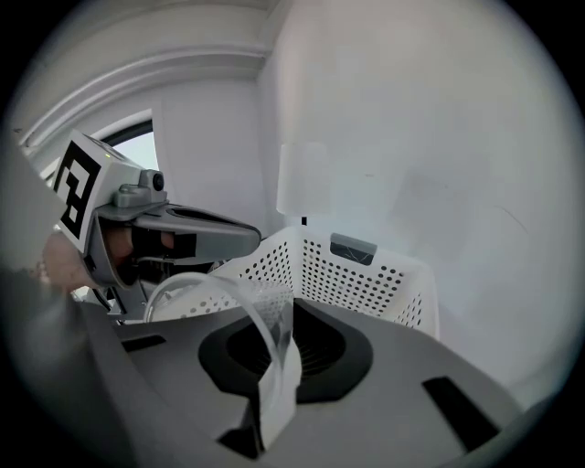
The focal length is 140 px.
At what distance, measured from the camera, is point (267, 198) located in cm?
154.0

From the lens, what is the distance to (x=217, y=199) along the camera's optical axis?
4.690 ft

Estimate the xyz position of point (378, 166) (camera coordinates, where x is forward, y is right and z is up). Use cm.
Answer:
(39.5, 29.1, 22.3)

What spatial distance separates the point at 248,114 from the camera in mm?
1170

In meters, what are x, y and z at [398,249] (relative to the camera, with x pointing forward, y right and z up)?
(0.410, 0.368, -0.060)

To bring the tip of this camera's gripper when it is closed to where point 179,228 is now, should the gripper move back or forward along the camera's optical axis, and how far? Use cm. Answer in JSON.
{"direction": "back", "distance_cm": 2.6}

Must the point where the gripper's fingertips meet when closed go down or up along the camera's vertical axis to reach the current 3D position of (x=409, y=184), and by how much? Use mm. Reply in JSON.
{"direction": "up", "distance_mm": 199}

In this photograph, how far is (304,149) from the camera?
292 millimetres

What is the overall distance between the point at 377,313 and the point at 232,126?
1.771 metres

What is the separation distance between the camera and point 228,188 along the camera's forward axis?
1.440 m

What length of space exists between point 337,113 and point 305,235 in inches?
21.57

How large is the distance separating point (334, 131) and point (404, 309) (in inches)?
25.63

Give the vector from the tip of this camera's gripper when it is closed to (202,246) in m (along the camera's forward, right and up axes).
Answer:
(-0.012, -0.062, 0.043)

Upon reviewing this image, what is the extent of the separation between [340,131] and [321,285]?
1.903 ft

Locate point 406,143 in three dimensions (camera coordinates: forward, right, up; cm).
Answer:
(29.0, 33.1, 26.1)

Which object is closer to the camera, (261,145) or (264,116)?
(264,116)

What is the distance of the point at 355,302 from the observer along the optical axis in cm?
25.4

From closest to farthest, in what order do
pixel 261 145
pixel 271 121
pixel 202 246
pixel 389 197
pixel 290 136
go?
pixel 202 246
pixel 389 197
pixel 290 136
pixel 271 121
pixel 261 145

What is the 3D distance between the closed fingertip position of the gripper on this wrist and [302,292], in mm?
268

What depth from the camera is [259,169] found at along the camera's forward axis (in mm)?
1492

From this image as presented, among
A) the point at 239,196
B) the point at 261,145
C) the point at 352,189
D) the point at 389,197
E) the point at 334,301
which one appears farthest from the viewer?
the point at 239,196

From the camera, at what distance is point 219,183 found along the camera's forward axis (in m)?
1.367

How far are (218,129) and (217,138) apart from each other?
3.86 inches

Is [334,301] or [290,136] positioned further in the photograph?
[290,136]

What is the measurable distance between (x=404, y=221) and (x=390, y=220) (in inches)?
1.91

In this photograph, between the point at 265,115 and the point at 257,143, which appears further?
the point at 257,143

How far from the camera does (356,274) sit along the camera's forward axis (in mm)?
232
